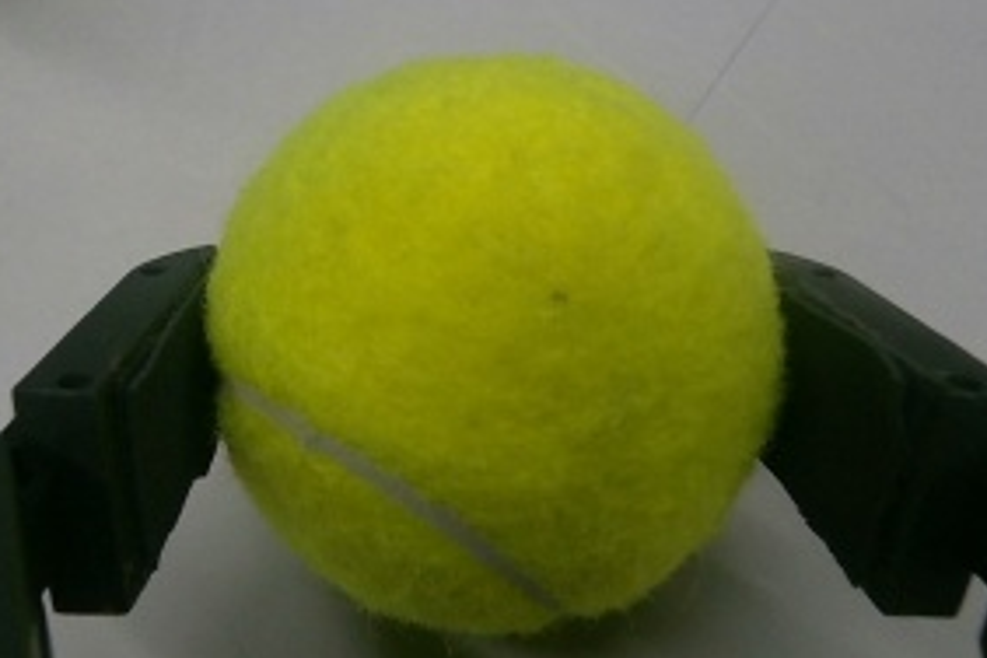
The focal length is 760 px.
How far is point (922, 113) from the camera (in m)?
0.153
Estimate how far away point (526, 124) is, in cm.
6.2
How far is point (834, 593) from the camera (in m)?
0.100
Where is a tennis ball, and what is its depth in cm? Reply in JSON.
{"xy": [495, 327], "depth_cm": 5.9}
